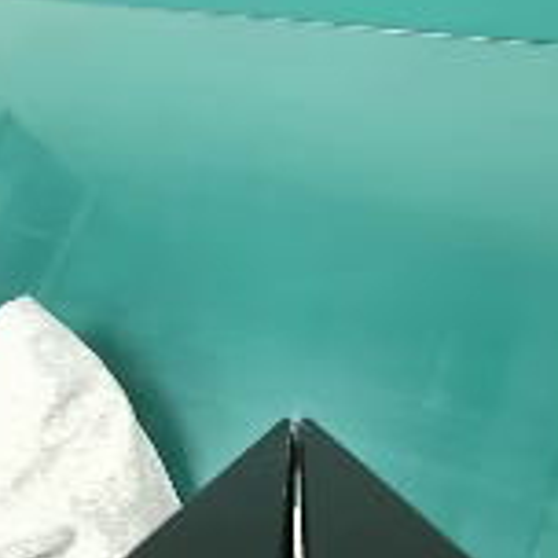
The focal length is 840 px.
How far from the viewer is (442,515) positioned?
458mm

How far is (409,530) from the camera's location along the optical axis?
117 millimetres

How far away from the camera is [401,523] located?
0.120 metres

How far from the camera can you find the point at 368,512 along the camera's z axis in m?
0.122

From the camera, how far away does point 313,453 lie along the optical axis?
5.88 inches

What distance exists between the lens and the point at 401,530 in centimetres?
11.7
